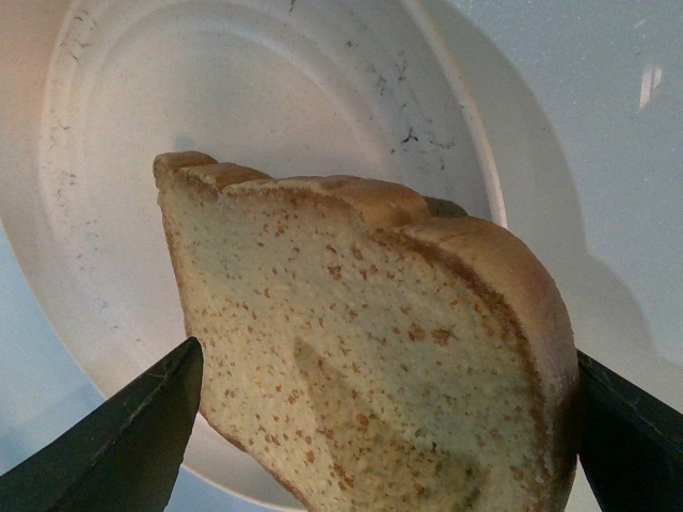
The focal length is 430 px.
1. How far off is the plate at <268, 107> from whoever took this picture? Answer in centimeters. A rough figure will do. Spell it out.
fourteen centimetres
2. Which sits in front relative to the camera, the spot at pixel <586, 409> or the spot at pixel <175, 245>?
the spot at pixel <586, 409>
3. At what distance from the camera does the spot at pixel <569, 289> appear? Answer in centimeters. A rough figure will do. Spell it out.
thirteen centimetres
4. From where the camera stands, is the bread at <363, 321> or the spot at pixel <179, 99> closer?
the bread at <363, 321>
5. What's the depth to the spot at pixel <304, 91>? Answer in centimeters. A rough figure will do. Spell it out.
thirteen centimetres
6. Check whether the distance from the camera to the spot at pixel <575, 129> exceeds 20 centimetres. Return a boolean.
false
